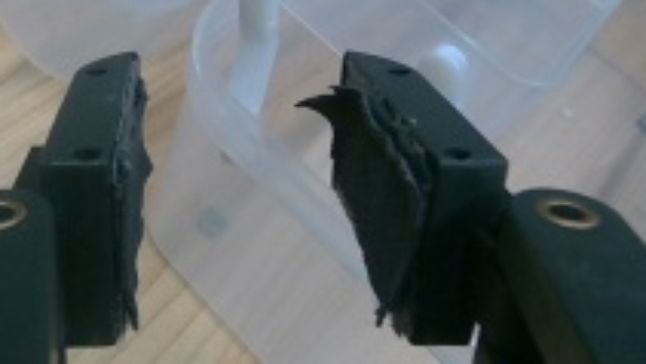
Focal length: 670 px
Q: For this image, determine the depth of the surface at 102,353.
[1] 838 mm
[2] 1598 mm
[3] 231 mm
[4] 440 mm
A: 3
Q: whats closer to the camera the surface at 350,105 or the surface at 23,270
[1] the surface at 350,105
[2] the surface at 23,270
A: 2
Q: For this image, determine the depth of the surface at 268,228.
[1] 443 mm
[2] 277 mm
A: 2
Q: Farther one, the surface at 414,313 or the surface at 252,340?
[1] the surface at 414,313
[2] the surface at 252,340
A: 2
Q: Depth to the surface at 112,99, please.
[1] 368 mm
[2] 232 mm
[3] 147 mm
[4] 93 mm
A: 4
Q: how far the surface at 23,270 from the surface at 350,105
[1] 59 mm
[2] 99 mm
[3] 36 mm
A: 1
